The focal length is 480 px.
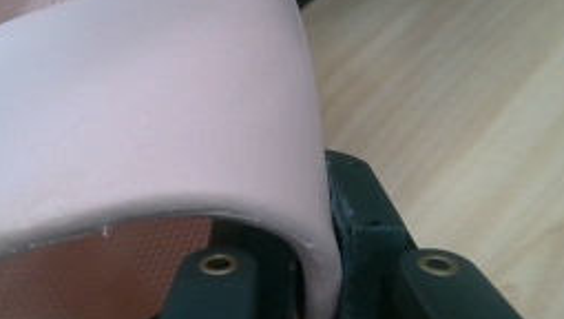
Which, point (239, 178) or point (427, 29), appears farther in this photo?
point (427, 29)

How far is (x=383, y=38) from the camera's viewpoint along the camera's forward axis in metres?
0.265

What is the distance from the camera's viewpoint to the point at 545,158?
9.24 inches

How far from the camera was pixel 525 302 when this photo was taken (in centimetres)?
20.0

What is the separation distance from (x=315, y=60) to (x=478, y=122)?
0.088 meters

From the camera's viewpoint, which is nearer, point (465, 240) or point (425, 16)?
point (465, 240)

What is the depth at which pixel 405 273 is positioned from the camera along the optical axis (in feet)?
0.246

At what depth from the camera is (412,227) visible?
21.3 cm

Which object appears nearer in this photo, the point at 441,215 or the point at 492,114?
the point at 441,215

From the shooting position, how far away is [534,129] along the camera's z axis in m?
0.242

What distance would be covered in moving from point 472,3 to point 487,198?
0.122 metres

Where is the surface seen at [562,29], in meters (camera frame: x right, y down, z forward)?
(0.156, -0.071, 0.275)

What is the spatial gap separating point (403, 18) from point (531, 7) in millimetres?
76

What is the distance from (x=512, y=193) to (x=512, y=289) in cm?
4.6

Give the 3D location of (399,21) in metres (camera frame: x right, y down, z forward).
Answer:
(0.064, -0.075, 0.272)

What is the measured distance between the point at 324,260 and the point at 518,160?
0.601ft

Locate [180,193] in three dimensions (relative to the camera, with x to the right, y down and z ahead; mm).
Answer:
(-17, 6, 78)

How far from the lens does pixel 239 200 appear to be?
0.080 metres

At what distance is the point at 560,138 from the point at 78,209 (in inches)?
9.34

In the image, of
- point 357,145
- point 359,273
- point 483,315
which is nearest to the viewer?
point 483,315

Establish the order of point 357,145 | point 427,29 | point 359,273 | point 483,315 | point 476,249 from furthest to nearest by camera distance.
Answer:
point 427,29 → point 357,145 → point 476,249 → point 359,273 → point 483,315

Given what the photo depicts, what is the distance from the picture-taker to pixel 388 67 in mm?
256

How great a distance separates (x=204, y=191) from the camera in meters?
0.079
